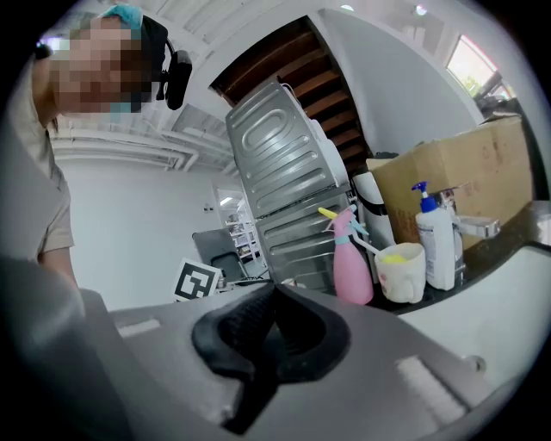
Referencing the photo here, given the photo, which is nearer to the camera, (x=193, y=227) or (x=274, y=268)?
(x=274, y=268)

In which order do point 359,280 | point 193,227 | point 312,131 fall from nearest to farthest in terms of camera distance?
point 359,280 < point 312,131 < point 193,227

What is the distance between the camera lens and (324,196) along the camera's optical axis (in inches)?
21.85

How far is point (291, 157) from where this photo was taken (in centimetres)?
60.8

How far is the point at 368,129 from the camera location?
1.420 m

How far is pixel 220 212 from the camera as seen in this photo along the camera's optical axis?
2.341m

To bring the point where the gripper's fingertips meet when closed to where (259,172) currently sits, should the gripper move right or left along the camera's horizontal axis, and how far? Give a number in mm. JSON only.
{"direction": "left", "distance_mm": 88}

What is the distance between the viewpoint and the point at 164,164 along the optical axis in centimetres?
154.0

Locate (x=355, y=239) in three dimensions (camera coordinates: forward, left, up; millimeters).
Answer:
(272, -182, -43)

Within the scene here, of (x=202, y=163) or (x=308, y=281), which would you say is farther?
(x=202, y=163)

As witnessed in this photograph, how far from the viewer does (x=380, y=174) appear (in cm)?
49.2

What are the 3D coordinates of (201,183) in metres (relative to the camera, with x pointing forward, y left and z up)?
(2.158, 1.371, 0.673)

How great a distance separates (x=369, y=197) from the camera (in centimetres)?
101.6

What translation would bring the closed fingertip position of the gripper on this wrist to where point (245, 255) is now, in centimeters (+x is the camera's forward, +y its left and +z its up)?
(543.1, 133.9, -149.3)

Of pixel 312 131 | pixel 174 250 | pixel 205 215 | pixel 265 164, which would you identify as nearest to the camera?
pixel 312 131

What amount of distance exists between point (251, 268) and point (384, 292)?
14.233ft

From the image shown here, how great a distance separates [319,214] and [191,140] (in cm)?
197.9

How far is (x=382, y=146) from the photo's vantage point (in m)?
1.310

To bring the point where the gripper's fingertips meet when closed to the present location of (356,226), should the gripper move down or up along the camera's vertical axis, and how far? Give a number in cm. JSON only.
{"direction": "up", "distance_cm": 4.0}

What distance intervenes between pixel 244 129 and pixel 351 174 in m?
2.071

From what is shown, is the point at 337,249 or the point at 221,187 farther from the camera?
the point at 221,187

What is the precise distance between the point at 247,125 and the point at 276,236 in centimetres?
72.2

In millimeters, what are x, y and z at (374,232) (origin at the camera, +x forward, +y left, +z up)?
(992, -866, -112)

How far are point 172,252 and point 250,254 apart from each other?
4406mm

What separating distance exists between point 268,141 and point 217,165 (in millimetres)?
2307

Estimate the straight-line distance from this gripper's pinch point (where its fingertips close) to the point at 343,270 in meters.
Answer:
0.211

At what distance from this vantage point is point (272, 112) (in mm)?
627
